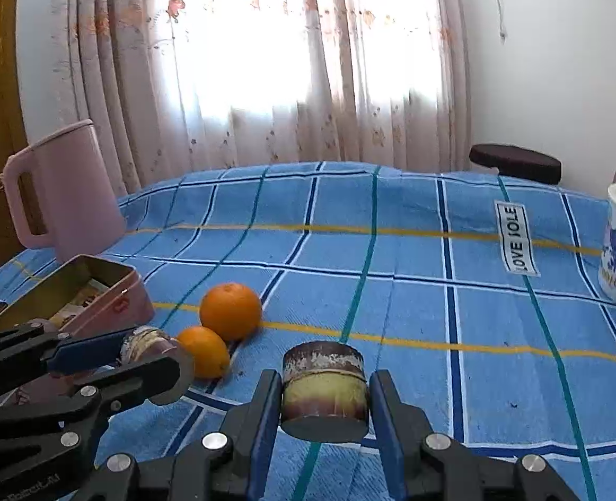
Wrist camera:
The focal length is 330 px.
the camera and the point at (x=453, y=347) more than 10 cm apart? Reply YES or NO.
YES
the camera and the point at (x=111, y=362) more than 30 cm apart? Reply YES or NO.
NO
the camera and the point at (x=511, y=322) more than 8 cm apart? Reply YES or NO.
YES
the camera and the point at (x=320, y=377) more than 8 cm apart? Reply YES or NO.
YES
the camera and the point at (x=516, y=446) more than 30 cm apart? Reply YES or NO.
NO
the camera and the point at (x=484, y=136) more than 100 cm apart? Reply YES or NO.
YES
